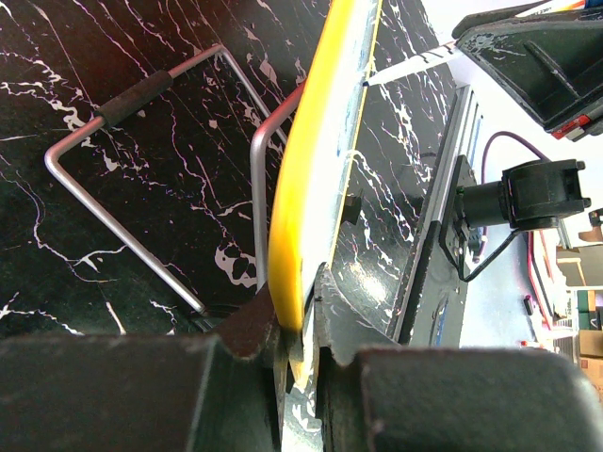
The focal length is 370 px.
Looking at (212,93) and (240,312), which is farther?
(212,93)

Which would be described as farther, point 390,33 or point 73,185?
point 390,33

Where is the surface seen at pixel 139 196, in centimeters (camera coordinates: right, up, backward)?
(-8.9, 1.8, -20.1)

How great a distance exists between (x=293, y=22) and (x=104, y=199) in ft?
0.784

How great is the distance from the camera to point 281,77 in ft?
0.995

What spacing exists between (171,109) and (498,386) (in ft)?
0.758

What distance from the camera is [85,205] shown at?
0.590 ft

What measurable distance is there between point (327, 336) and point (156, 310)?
0.141m

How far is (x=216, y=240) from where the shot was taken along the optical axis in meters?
0.233

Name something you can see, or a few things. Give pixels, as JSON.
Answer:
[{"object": "bent metal wire stand", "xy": [125, 235]}]

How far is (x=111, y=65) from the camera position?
0.654ft

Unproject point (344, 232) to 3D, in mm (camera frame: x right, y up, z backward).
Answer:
(38, -2, -337)

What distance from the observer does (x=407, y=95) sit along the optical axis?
0.490 metres

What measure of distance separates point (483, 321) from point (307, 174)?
0.606 m

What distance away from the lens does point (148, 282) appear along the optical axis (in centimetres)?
19.7

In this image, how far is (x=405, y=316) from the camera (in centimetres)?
40.6

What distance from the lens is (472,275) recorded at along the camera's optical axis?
0.528m

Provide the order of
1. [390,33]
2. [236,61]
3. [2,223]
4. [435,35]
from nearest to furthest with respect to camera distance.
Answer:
[2,223]
[236,61]
[390,33]
[435,35]
